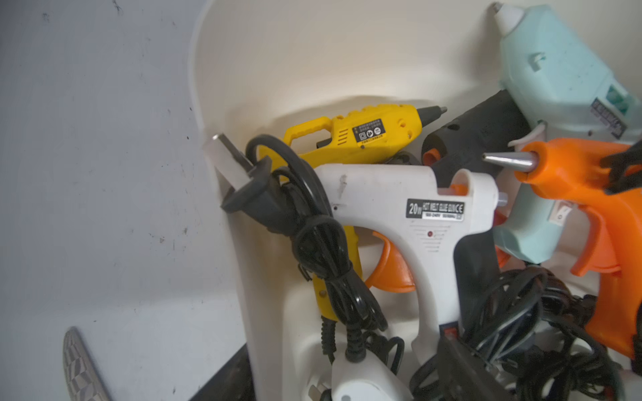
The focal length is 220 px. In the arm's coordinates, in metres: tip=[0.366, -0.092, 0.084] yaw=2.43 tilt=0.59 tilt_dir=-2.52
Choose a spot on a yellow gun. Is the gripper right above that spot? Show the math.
Yellow gun: at (365, 136)
Spot straight below the gripper: (317, 294)
Offset right in the picture ~ 0.019 m
Offset up in the picture ~ 0.088 m
Picture right, in the arm's axes = (cos(yaw), sin(yaw)) = (cos(2.43), sin(2.43)) = (-0.757, 0.653)
Picture up, in the arm's axes = (-sin(yaw), cos(yaw)) = (-0.653, -0.757)
Move = offset right * picture right + offset up * picture up = 0.019 * (-0.757, 0.653) + 0.088 * (-0.653, -0.757) = (-0.072, -0.054) m
Goal = tip + move = (0.366, -0.092) + (-0.072, -0.054) = (0.294, -0.146) m
Length of the move = sqrt((-0.072)**2 + (-0.054)**2) = 0.090 m
Lined up (within 0.02 m)? 0.090 >= 0.02, so no
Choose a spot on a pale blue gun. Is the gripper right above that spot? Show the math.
Pale blue gun: at (562, 87)
Spot straight below the gripper: (317, 294)
Offset right in the picture ~ 0.111 m
Offset up in the picture ~ 0.107 m
Picture right, in the arm's axes = (cos(yaw), sin(yaw)) = (cos(2.43), sin(2.43)) = (-0.757, 0.653)
Picture up, in the arm's axes = (-sin(yaw), cos(yaw)) = (-0.653, -0.757)
Move = offset right * picture right + offset up * picture up = 0.111 * (-0.757, 0.653) + 0.107 * (-0.653, -0.757) = (-0.154, -0.009) m
Goal = tip + move = (0.366, -0.092) + (-0.154, -0.009) = (0.212, -0.101) m
Length of the move = sqrt((-0.154)**2 + (-0.009)**2) = 0.154 m
Lined up (within 0.02 m)? 0.154 >= 0.02, so no
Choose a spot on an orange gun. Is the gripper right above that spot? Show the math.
Orange gun: at (591, 194)
Spot straight below the gripper: (317, 294)
Offset right in the picture ~ 0.101 m
Offset up in the picture ~ 0.056 m
Picture right, in the arm's axes = (cos(yaw), sin(yaw)) = (cos(2.43), sin(2.43)) = (-0.757, 0.653)
Picture up, in the arm's axes = (-sin(yaw), cos(yaw)) = (-0.653, -0.757)
Move = offset right * picture right + offset up * picture up = 0.101 * (-0.757, 0.653) + 0.056 * (-0.653, -0.757) = (-0.113, 0.024) m
Goal = tip + move = (0.366, -0.092) + (-0.113, 0.024) = (0.253, -0.068) m
Length of the move = sqrt((-0.113)**2 + 0.024**2) = 0.116 m
Lined up (within 0.02 m)? 0.116 >= 0.02, so no
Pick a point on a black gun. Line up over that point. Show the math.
Black gun: at (478, 139)
Spot straight below the gripper: (317, 294)
Offset right in the picture ~ 0.077 m
Offset up in the picture ~ 0.086 m
Picture right, in the arm's axes = (cos(yaw), sin(yaw)) = (cos(2.43), sin(2.43)) = (-0.757, 0.653)
Picture up, in the arm's axes = (-sin(yaw), cos(yaw)) = (-0.653, -0.757)
Move = offset right * picture right + offset up * picture up = 0.077 * (-0.757, 0.653) + 0.086 * (-0.653, -0.757) = (-0.114, -0.015) m
Goal = tip + move = (0.366, -0.092) + (-0.114, -0.015) = (0.252, -0.107) m
Length of the move = sqrt((-0.114)**2 + (-0.015)**2) = 0.115 m
Lined up before moving (within 0.02 m)? 0.115 >= 0.02, so no
